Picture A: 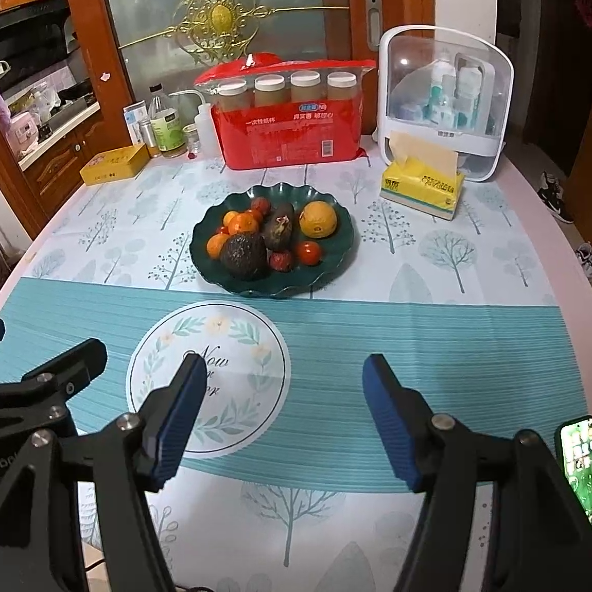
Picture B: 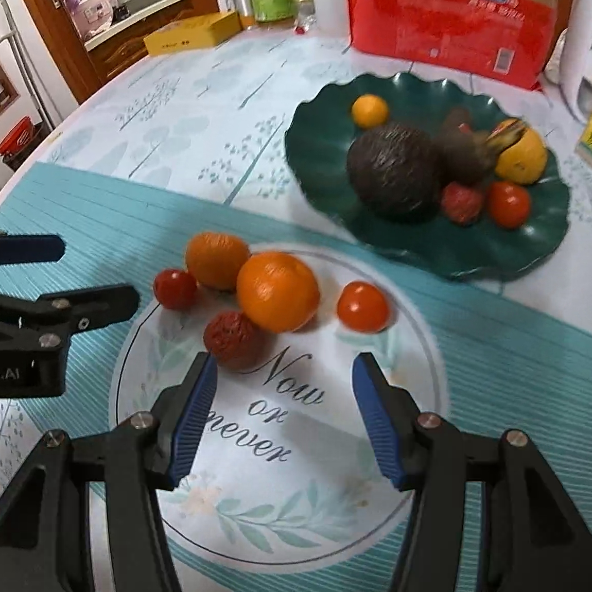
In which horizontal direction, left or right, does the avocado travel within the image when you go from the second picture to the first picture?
Left.
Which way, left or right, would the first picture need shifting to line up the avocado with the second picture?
Right.
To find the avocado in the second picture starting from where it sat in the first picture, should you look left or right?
Right.
